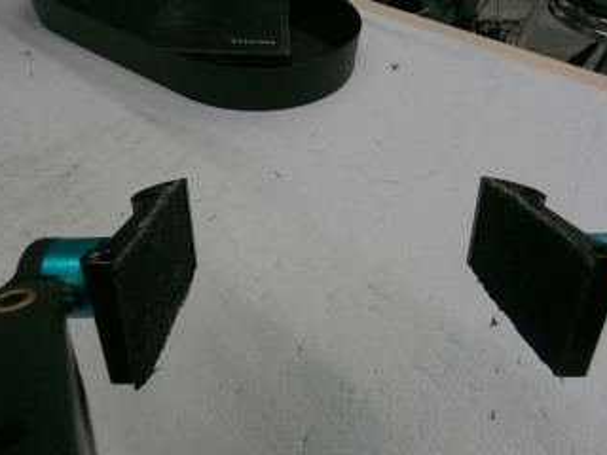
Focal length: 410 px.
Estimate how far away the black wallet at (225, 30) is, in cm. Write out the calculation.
Physical span ≈ 10.5 cm
Edges: (148, 30), (289, 30)
Apparent span = 289 - 148 = 141 px
Depth = focal length * physical span / apparent span = 410 * 10.5 / 141 = 30.5 cm
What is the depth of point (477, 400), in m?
0.151
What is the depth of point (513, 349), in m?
0.165
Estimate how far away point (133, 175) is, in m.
0.221
